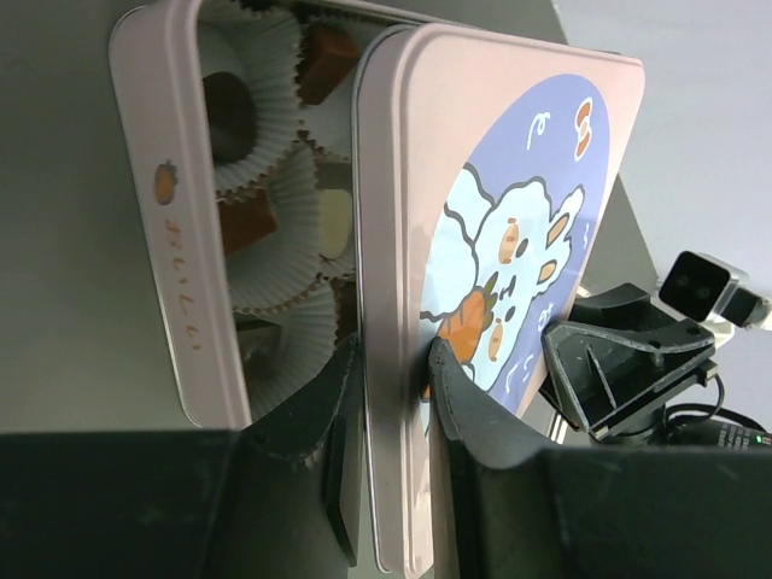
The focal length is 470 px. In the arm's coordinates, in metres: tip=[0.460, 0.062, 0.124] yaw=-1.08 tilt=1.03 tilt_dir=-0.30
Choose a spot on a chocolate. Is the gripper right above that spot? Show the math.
Chocolate: pixel (331, 51)
Where the gripper would land: (250, 308)
Offset right in the image ≈ 0.035 m
Offset up in the image ≈ 0.105 m
Image right, in the arm's axes = (cos(yaw), sin(yaw)) = (cos(-1.08), sin(-1.08)) = (0.471, -0.882)
Image up, in the arm's axes = (-sin(yaw), cos(yaw)) = (0.882, 0.471)
Move = offset right × image right + offset up × image up = 0.035 × (0.471, -0.882) + 0.105 × (0.882, 0.471) = (0.109, 0.019) m
Target = tip + move = (0.460, 0.062) + (0.109, 0.019) = (0.569, 0.081) m
Length of the move = √(0.109² + 0.019²) = 0.111 m
Lined up (within 0.02 m)? 0.111 ≥ 0.02, so no
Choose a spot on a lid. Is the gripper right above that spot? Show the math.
Lid: pixel (491, 138)
Where the gripper would land: (250, 308)
Offset right in the image ≈ 0.017 m
Offset up in the image ≈ 0.064 m
Image right, in the arm's axes = (cos(yaw), sin(yaw)) = (cos(-1.08), sin(-1.08)) = (0.471, -0.882)
Image up, in the arm's axes = (-sin(yaw), cos(yaw)) = (0.882, 0.471)
Move = offset right × image right + offset up × image up = 0.017 × (0.471, -0.882) + 0.064 × (0.882, 0.471) = (0.064, 0.015) m
Target = tip + move = (0.460, 0.062) + (0.064, 0.015) = (0.524, 0.077) m
Length of the move = √(0.064² + 0.015²) = 0.066 m
Lined up (within 0.02 m)? 0.066 ≥ 0.02, so no
